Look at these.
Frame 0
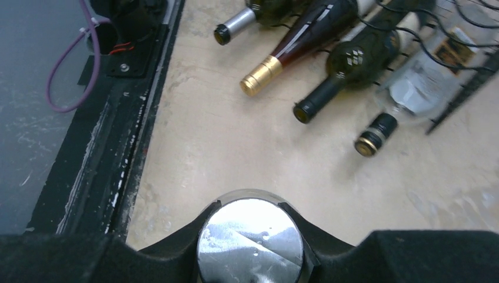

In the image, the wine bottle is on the right.
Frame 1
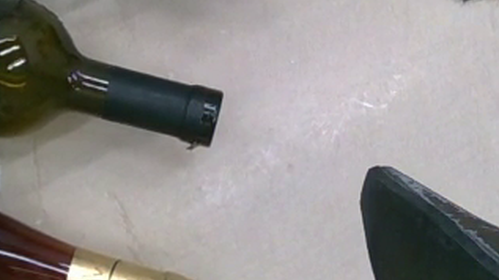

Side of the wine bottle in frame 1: left.
